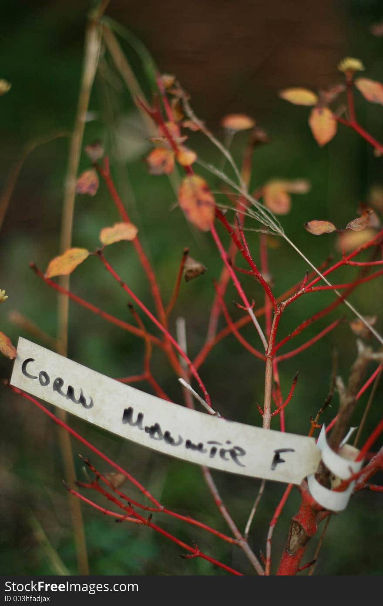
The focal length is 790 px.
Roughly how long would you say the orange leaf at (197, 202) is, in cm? Around 2.9 centimeters, longest side.
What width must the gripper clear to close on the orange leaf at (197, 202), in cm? Probably around 1.7 centimeters.
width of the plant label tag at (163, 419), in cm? 2.1 centimeters, roughly.
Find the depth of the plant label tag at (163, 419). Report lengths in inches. Roughly 13.7 inches from the viewpoint.
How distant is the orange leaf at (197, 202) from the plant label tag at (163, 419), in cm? 11.5 centimeters
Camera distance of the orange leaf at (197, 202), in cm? I'd estimate 39.7 centimeters.
